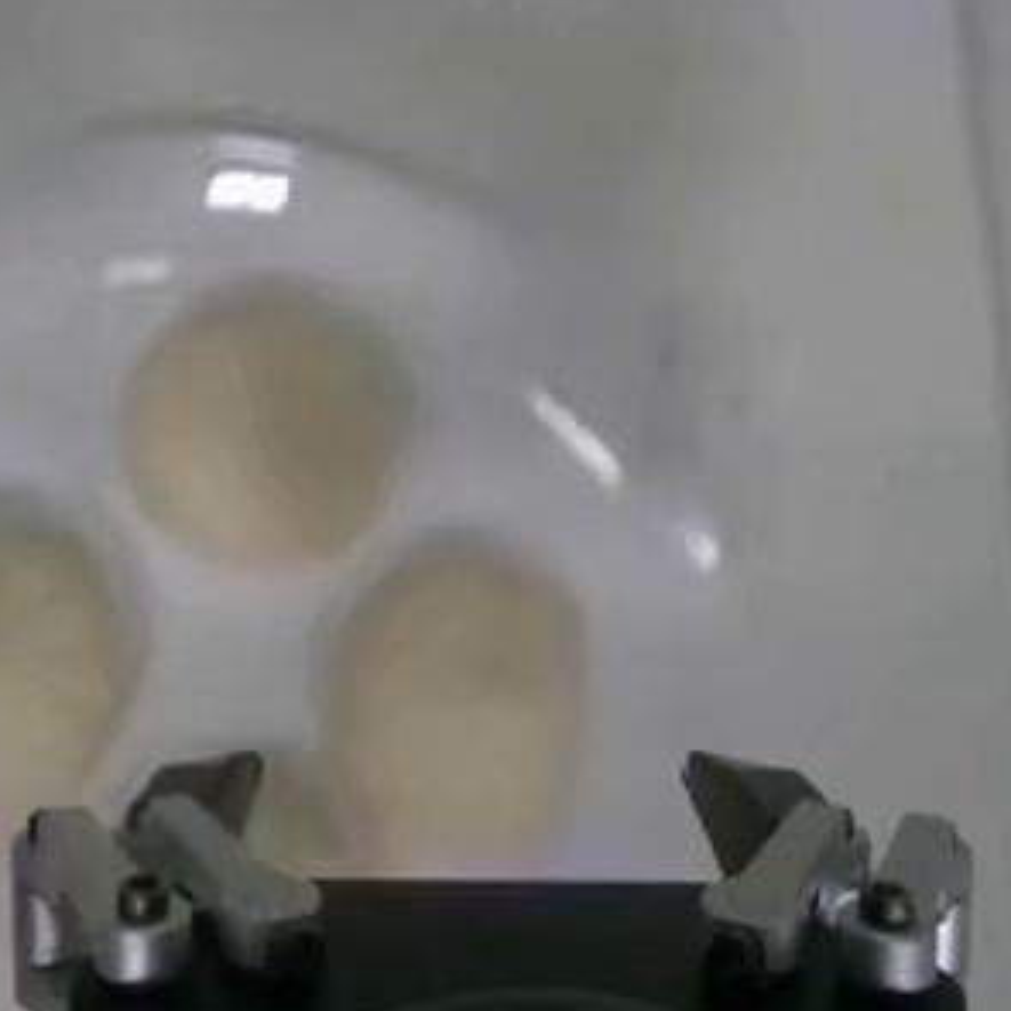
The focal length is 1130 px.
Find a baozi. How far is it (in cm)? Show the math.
Pixel: (269, 423)
Endpoints: (139, 356), (383, 495)
Span in the image = √((383 − 139)² + (495 − 356)²) = 281 px
Physical span ≈ 8.1 cm
Depth = focal length × physical span ÷ span in the image = 1130 × 8.1 ÷ 281 = 32.6 cm
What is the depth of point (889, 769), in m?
0.366
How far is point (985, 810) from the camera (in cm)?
37.7
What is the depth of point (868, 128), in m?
0.397
